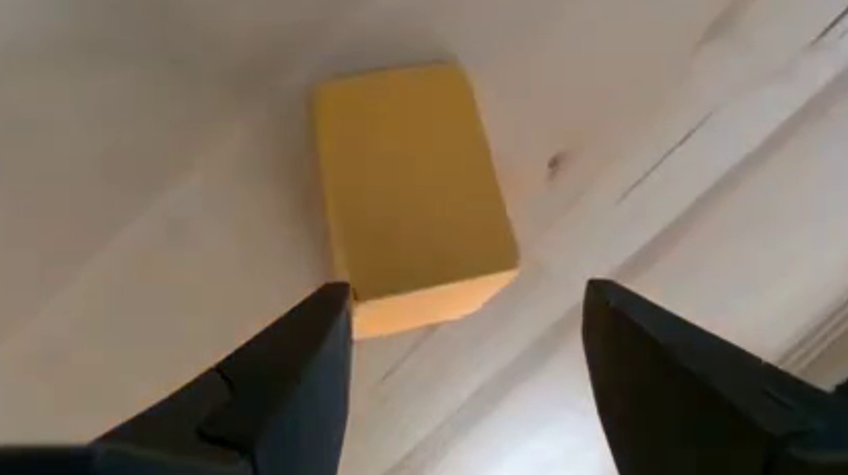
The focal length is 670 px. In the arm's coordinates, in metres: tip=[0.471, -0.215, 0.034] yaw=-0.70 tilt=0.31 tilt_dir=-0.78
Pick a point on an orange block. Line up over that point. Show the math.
Orange block: pixel (410, 194)
Where the gripper would land: (461, 289)
Offset right in the picture: about -0.005 m
Offset up in the picture: about 0.014 m
Picture right, in the arm's axes = (cos(yaw), sin(yaw)) = (cos(-0.70), sin(-0.70)) = (0.765, -0.644)
Picture up, in the arm's axes = (-sin(yaw), cos(yaw)) = (0.644, 0.765)
Move = offset right * picture right + offset up * picture up = -0.005 * (0.765, -0.644) + 0.014 * (0.644, 0.765) = (0.005, 0.014) m
New position = tip + move = (0.471, -0.215) + (0.005, 0.014) = (0.476, -0.201) m
Length of the move = sqrt(0.005^2 + 0.014^2) = 0.015 m
Lined up before the move (within 0.02 m)? 0.015 < 0.02, so yes
